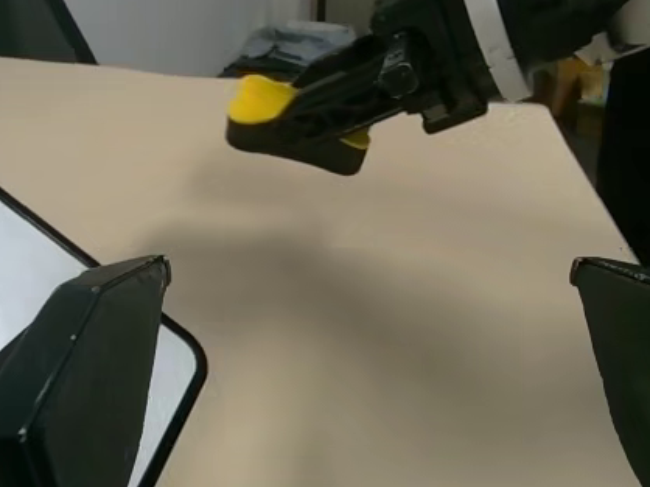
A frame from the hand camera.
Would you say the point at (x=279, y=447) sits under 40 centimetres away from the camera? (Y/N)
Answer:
Y
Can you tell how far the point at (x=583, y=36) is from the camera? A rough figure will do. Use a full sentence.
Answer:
The camera is separated from the point at (x=583, y=36) by 22 centimetres.
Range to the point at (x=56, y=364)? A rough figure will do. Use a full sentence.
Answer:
The range from the camera to the point at (x=56, y=364) is 6 centimetres.
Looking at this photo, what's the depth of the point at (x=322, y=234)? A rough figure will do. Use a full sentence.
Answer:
The point at (x=322, y=234) has a depth from the camera of 34 centimetres.
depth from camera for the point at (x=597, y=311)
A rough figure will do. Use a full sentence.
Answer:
The point at (x=597, y=311) has a depth from the camera of 10 centimetres.
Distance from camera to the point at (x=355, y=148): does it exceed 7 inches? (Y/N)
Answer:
Y
